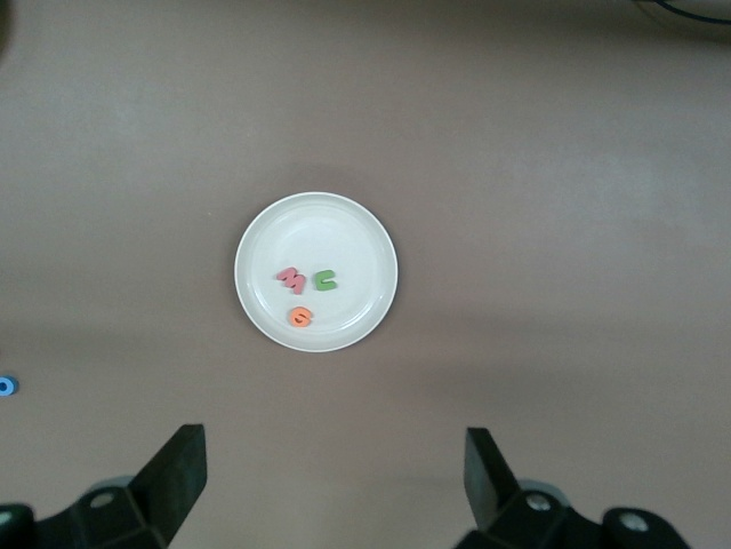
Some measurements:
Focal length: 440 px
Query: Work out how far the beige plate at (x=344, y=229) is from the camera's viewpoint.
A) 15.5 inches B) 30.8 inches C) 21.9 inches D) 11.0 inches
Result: C)
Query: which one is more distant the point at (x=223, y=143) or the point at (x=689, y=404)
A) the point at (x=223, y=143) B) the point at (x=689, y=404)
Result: B)
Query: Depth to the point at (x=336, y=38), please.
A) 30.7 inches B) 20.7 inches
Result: B)
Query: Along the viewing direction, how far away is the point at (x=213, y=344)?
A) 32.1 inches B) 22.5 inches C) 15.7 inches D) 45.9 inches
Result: B)
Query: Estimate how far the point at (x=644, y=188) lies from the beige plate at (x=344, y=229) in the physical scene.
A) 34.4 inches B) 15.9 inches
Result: B)
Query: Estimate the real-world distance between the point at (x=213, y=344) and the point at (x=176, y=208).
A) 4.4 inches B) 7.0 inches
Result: B)
